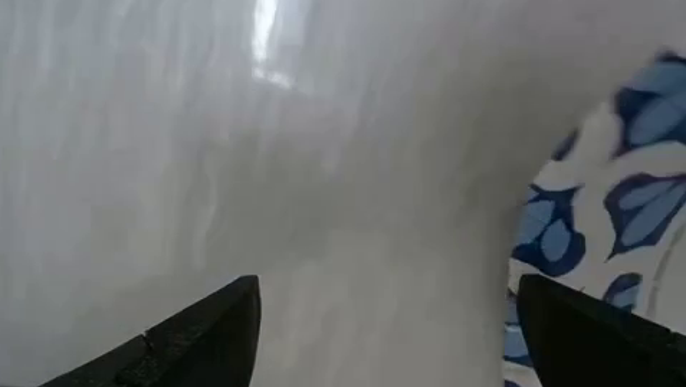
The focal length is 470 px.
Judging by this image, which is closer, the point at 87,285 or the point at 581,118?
the point at 581,118

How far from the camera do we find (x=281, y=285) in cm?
14.1

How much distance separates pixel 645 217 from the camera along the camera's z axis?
12.5 centimetres

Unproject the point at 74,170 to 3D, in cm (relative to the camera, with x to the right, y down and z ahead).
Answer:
(-7.8, -0.7, 13.6)

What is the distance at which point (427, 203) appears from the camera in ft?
0.43

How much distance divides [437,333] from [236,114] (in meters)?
0.09

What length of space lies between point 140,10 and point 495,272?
0.12m

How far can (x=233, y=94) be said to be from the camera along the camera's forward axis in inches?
5.01

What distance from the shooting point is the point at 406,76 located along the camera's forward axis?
0.404ft

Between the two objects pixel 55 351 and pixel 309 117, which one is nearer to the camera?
pixel 309 117

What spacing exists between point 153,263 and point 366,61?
0.285 feet

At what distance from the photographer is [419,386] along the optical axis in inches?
5.76

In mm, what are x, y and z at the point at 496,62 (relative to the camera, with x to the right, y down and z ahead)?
(40, -34, 121)

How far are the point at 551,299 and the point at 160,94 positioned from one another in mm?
109

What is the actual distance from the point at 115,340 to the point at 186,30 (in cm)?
10.0

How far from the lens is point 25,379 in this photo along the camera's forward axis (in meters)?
0.16

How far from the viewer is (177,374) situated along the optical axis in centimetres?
6.5

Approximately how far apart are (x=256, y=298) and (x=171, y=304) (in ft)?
0.19

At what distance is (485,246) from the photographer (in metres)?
0.13

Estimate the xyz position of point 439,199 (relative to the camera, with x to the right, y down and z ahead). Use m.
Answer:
(0.027, 0.002, 0.131)
